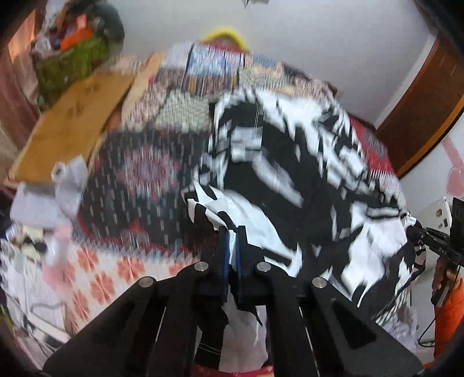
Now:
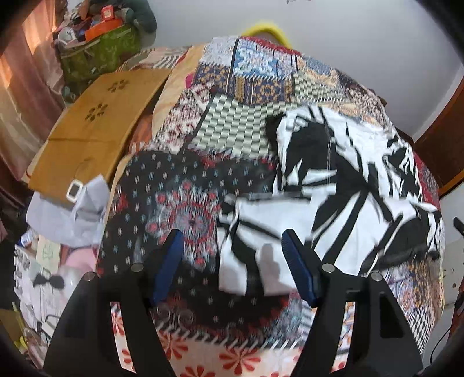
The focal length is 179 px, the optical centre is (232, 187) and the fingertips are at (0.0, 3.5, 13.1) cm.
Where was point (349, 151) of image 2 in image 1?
[276, 119]
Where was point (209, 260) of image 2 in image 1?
[161, 196]
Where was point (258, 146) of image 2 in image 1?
[202, 121]
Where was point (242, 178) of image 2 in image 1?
[187, 141]
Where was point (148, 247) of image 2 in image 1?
[117, 190]
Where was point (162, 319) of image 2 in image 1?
[124, 244]
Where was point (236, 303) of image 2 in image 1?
[182, 225]
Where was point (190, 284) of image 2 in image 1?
[147, 215]
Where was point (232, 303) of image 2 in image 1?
[178, 226]
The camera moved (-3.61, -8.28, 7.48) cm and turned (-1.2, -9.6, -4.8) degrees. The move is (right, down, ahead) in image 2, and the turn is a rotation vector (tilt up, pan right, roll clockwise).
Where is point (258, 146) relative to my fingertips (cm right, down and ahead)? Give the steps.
In image 1: (202, 121)
Lens distortion: too large to triangulate
Depth by eye ~ 31.1 cm
Right of the camera ~ 4.6 cm
Down from the camera ~ -7.3 cm
Offset = (right, down, depth) - fingertips = (4.6, -7.3, 31.1) - (0.0, 3.5, 13.1) = (4.6, -10.8, 18.0) cm
Would the fingertips close on that exact spot? no
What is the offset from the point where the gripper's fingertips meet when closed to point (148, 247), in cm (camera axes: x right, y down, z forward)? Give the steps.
In image 1: (117, 190)
Lens distortion: too large to triangulate
Depth by eye ~ 18.0 cm
Right of the camera ~ -9.6 cm
Down from the camera ~ 6.8 cm
Offset = (right, down, depth) - fingertips = (-9.6, 6.8, 18.0) - (0.0, 3.5, 13.1) = (-9.6, 3.3, 4.9) cm
Would the fingertips close on that exact spot? no
